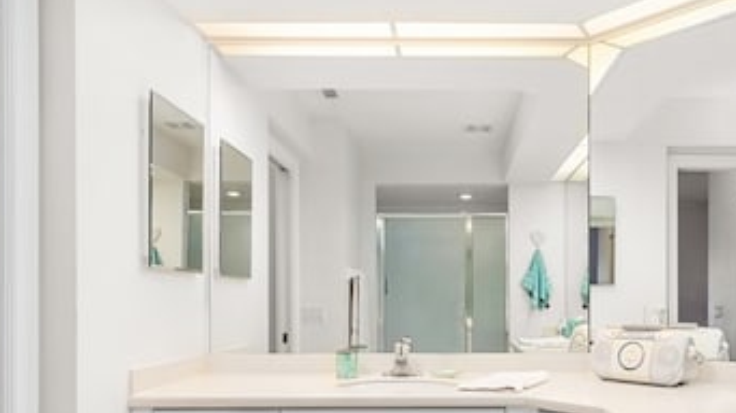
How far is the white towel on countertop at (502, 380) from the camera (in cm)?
221.7
